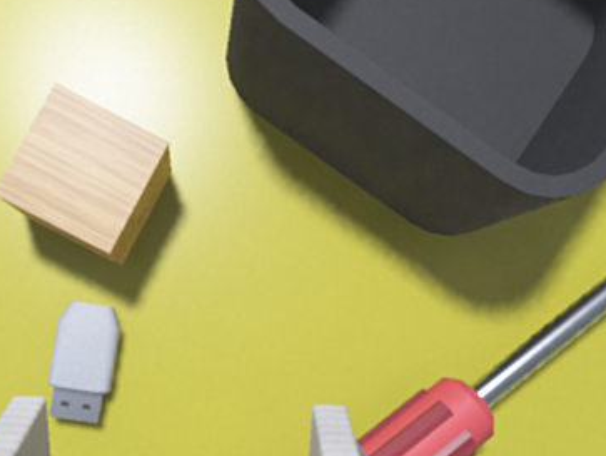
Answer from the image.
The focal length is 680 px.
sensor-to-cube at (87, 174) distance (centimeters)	17
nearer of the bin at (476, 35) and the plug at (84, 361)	plug
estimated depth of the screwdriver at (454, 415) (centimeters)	19
